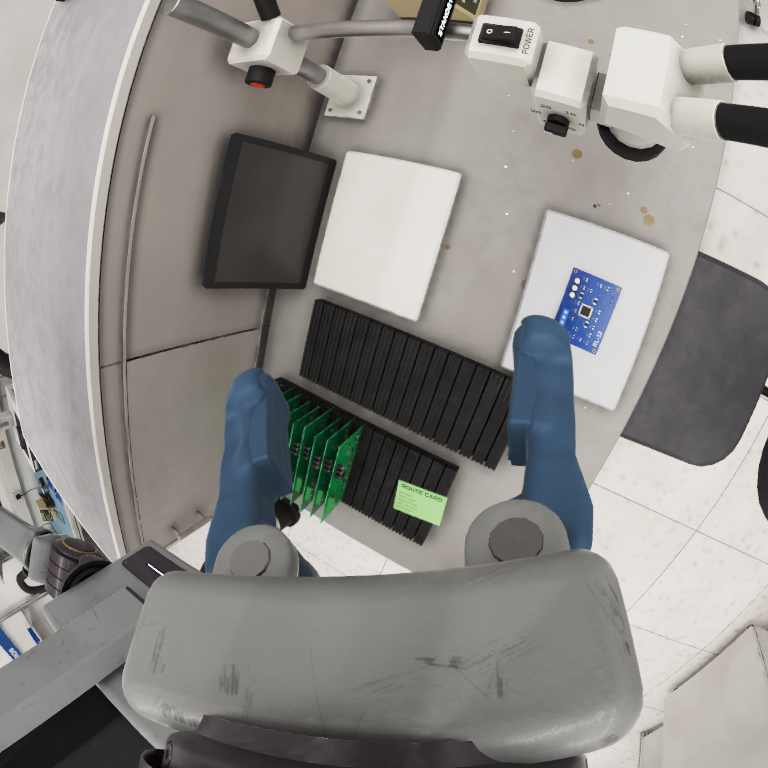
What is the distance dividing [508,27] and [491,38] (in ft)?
0.071

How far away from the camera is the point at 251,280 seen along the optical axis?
660 mm

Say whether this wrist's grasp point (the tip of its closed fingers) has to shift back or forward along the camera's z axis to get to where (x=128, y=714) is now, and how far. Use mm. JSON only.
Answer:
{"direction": "forward", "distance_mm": 98}

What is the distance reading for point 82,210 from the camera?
399mm

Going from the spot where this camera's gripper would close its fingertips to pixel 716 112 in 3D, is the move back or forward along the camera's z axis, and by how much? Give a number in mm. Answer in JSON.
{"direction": "forward", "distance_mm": 53}

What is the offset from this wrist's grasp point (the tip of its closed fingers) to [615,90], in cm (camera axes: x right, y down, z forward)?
(19.4, -24.5, 11.1)

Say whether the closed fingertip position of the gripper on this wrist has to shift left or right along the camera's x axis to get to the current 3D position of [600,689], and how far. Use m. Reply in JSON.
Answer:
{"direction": "right", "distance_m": 0.020}

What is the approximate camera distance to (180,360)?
2.104 ft

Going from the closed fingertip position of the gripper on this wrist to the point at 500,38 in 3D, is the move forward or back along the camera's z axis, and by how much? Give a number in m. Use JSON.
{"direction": "forward", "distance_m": 0.146}

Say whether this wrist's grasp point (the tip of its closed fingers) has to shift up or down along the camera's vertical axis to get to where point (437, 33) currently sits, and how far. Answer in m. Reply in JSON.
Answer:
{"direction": "up", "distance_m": 0.340}

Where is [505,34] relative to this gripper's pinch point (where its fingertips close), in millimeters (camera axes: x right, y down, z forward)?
(113, -329, 142)

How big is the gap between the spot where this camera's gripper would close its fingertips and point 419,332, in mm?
566

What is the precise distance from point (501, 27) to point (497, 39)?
0.016 metres

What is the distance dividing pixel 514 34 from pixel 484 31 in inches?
1.26

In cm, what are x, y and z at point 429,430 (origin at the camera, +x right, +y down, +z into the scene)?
(8.0, 8.1, 69.3)

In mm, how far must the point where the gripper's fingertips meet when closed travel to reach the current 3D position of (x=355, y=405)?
659

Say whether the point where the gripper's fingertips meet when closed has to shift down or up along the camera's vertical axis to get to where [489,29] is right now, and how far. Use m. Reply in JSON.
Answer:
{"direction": "up", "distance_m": 0.341}

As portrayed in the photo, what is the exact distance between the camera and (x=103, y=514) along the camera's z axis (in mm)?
611

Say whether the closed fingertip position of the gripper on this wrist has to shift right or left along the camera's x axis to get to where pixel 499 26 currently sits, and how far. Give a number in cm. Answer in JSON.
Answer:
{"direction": "right", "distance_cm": 10.9}

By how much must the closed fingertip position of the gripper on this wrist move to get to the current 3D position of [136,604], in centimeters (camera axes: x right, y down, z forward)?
(-25.9, 23.3, 19.0)
